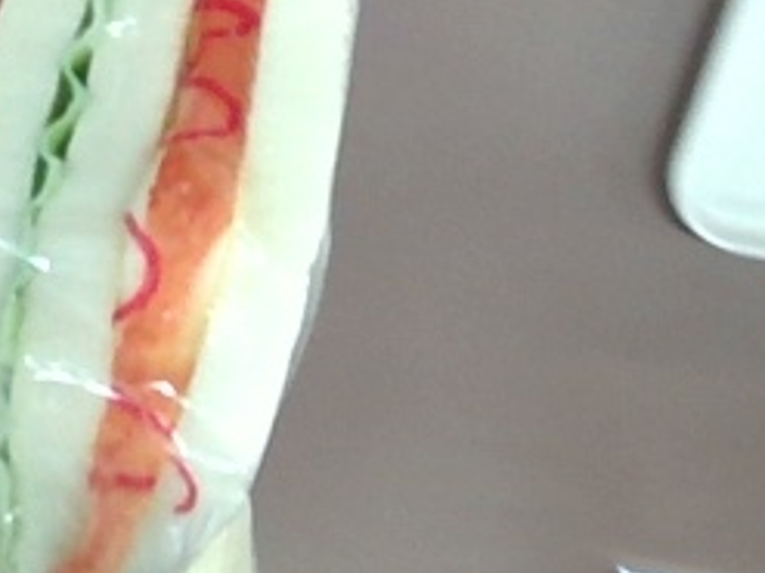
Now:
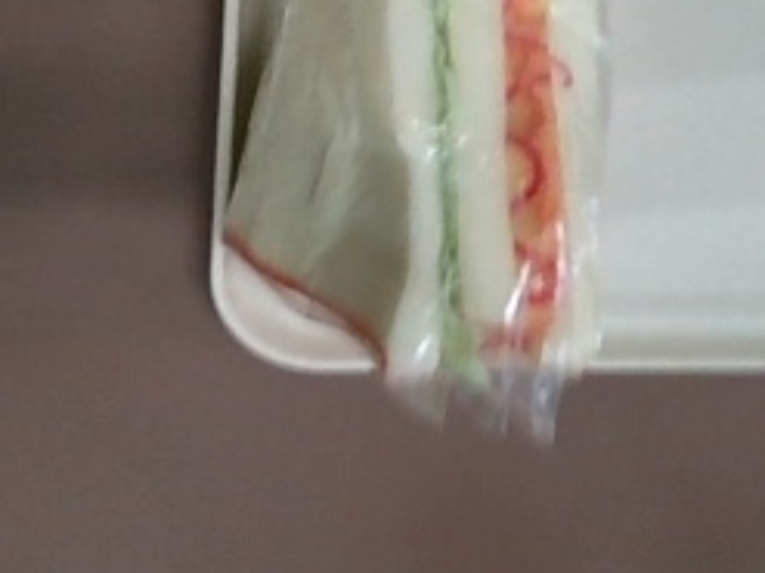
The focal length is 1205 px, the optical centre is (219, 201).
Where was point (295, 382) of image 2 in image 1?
[693, 268]
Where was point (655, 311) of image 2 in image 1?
out of view
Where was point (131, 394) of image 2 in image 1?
[570, 256]
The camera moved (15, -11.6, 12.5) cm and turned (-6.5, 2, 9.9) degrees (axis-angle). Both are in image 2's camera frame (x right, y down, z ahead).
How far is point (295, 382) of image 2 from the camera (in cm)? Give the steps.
Same point in image 1: (693, 268)
Lens distortion: small
With the camera's turn undone = (693, 268) rotated by (6.5, -2, -9.9) degrees = (640, 54)
Parallax in x = 640 - 295 = 345 px
Pixels from centre = 640 - 219 = 421 px
Depth = (focal length * move right - pixels from centre * move ahead) / parallax = (1205 * 15 - 421 * 12.5) / 345 = (18075 - 5262.5) / 345 = 12812.5 / 345 = 37.1 cm
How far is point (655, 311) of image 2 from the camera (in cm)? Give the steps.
Same point in image 1: out of view, so can't triangulate
Estimated depth ≈ 36.3 cm
